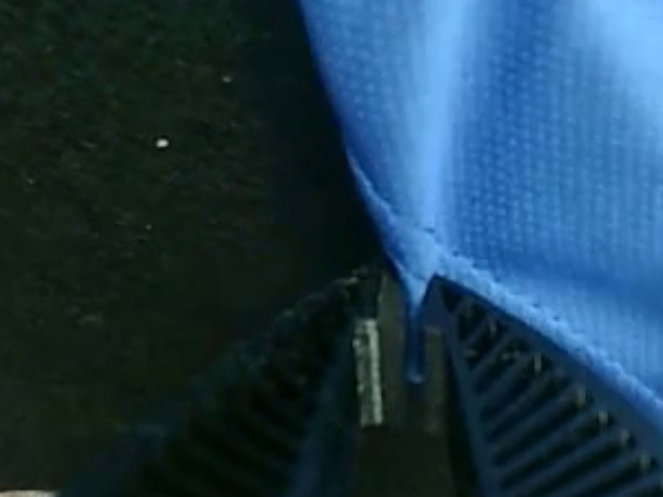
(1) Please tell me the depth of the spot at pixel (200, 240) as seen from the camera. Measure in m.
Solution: About 0.158m
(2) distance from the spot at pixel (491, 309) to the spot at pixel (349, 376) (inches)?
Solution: About 0.8in
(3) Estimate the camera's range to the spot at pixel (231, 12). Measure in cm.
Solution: About 13.6cm
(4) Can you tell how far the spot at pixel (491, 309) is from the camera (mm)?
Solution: About 123mm
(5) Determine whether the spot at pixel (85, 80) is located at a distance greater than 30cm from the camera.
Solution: No
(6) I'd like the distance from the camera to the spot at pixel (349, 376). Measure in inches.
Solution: About 4.7in
